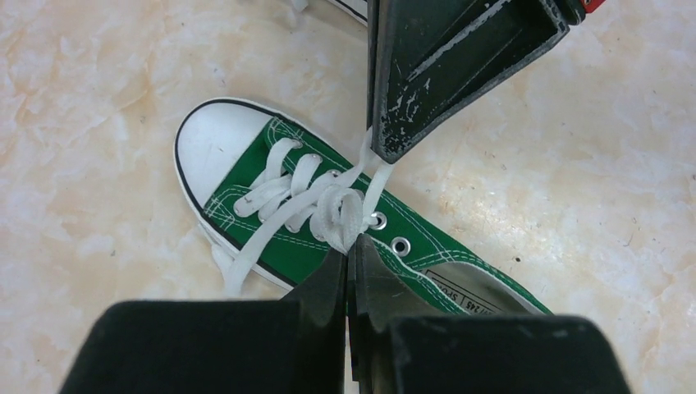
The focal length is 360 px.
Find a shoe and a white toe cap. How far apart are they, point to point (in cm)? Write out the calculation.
Shoe: pixel (267, 180), depth ≈ 19.6 cm
White toe cap: pixel (223, 126), depth ≈ 21.4 cm
Difference across the image ≈ 4.6 cm
Depth difference = 21.4 - 19.6 = 1.8 cm
Total distance = √(difference across the image² + depth difference²) = √(4.6² + 1.8²) = 4.9 cm
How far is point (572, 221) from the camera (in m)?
0.23
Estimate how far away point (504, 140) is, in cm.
25.0
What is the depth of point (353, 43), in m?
0.28
